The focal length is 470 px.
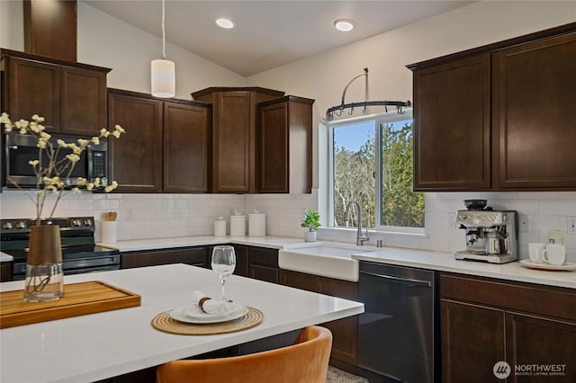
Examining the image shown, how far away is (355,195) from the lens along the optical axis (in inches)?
176

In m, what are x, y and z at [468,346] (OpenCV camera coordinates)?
(1.06, 0.91, 2.76)

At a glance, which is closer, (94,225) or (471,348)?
(471,348)

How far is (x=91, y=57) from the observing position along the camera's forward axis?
441 cm

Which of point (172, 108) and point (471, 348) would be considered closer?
point (471, 348)

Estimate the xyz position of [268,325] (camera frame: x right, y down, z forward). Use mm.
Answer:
(-63, 436, 1525)

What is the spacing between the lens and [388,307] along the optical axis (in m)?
3.16

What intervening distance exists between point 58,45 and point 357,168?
2.85 metres

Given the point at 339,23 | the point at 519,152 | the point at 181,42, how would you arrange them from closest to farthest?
the point at 519,152
the point at 339,23
the point at 181,42

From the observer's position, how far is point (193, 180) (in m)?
4.78

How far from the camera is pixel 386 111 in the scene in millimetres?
4012

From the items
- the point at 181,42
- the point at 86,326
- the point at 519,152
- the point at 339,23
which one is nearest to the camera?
the point at 86,326

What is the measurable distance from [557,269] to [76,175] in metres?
3.60

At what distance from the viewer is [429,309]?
9.58 feet

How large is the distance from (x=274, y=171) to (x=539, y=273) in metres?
2.69

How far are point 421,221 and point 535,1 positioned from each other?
5.86ft

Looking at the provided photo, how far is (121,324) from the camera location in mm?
1539

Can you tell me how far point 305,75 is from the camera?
483 centimetres

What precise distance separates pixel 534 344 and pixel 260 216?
122 inches

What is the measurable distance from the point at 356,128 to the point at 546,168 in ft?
6.47

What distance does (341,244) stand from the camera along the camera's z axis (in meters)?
4.21

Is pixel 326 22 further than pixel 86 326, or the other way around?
pixel 326 22

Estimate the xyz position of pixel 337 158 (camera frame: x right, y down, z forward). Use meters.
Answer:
(0.50, -0.33, 4.66)
